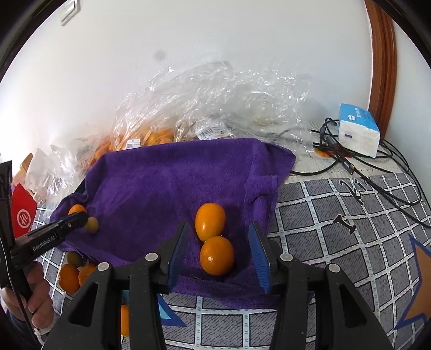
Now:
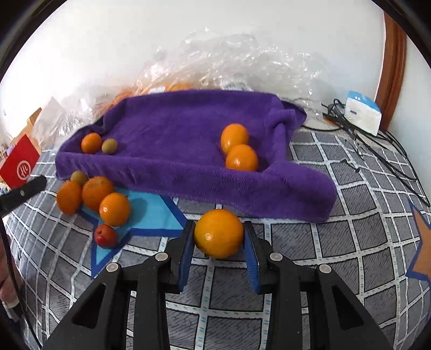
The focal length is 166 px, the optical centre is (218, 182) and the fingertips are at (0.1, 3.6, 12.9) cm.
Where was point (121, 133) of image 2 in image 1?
[103, 200]
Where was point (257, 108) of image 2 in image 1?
[237, 161]
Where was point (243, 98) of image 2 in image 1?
[221, 149]
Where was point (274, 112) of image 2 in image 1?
[253, 178]
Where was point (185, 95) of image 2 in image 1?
[160, 151]
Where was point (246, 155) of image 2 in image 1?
[221, 249]
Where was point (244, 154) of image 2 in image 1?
[219, 249]
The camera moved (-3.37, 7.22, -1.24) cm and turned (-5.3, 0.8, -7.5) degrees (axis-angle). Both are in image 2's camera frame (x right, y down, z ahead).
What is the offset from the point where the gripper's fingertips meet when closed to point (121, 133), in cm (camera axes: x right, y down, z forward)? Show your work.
Same point in image 1: (103, 200)
Lens distortion: too large to triangulate
Depth by eye ~ 25.2 cm
Right of the camera ~ -17.5 cm
Down from the camera ~ -8.9 cm
Offset = (right, down, depth) - fingertips = (-17.5, -8.9, 25.2) - (0.1, 3.6, 12.9) = (-17.6, -12.5, 12.3) cm
Between the fingers? no
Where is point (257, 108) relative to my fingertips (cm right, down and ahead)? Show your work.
Same point in image 1: (237, 161)
Lens distortion: too large to triangulate
Depth by eye ~ 25.2 cm
Right of the camera ~ 6.5 cm
Down from the camera ~ -12.4 cm
Offset = (right, down, depth) - fingertips = (6.5, -12.4, 25.2) - (0.1, 3.6, 12.9) = (6.4, -16.0, 12.3) cm
Between the fingers? no
